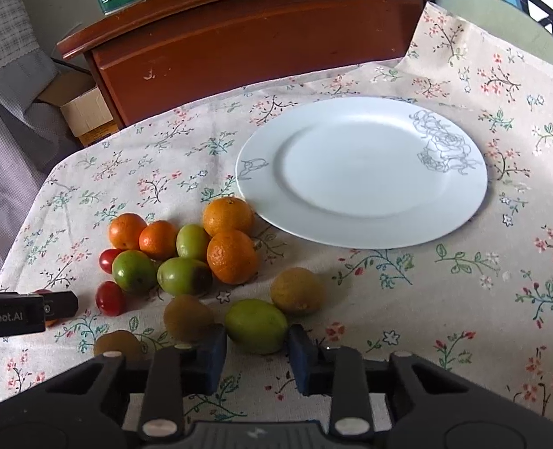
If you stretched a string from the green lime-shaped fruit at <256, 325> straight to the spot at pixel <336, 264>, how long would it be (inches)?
Around 2.6 inches.
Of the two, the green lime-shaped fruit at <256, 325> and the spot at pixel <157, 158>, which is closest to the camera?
That would be the green lime-shaped fruit at <256, 325>.
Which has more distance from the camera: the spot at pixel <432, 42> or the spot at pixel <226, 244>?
My answer is the spot at pixel <432, 42>.
